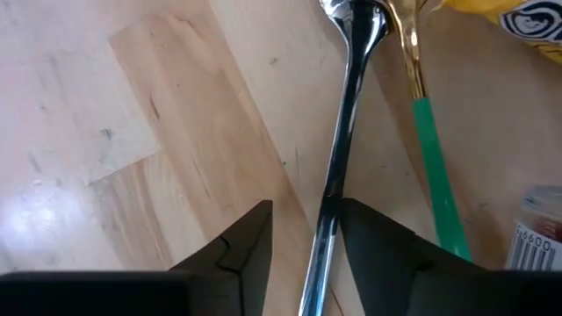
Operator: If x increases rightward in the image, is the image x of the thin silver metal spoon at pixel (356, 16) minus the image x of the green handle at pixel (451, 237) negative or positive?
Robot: Negative.
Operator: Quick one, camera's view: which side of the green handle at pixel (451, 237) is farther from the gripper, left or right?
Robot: Right.
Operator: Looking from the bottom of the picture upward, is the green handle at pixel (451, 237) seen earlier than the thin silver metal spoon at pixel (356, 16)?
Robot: Yes.
